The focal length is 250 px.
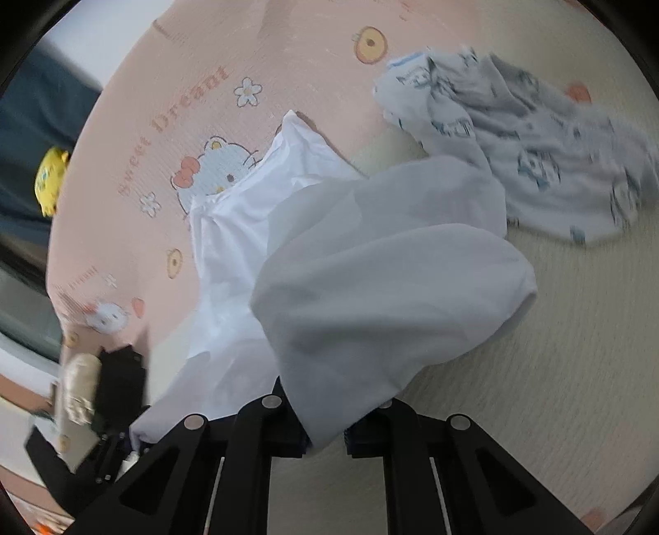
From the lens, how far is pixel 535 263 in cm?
13.3

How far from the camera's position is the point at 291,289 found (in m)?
0.081

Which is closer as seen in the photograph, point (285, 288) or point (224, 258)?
point (285, 288)

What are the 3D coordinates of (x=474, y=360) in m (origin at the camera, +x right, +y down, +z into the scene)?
(0.093, 0.049, 0.138)

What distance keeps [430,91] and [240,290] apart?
28.4 centimetres

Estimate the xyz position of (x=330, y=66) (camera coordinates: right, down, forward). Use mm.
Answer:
(3, -356, 300)

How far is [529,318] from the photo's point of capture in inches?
4.92

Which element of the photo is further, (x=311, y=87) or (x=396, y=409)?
(x=311, y=87)

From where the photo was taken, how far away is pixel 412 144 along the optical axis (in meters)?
0.222

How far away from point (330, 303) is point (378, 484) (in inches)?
6.10

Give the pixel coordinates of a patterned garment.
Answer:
[536,165]

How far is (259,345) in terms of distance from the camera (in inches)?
8.88

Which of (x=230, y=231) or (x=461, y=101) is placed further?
(x=230, y=231)

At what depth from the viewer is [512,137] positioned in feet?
0.460

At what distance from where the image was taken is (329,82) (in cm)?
31.6

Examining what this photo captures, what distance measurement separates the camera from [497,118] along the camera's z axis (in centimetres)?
14.6

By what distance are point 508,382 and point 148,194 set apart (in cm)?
57.1

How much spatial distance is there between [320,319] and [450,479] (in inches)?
2.52
